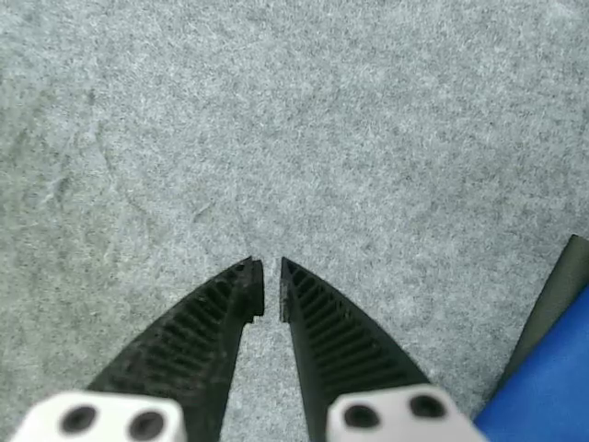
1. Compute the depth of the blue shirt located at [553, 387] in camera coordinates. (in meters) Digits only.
0.20
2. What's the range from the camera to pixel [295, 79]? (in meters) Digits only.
0.22
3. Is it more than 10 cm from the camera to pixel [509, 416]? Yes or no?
yes
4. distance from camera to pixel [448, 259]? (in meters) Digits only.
0.23
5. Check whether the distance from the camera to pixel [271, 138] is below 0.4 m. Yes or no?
yes
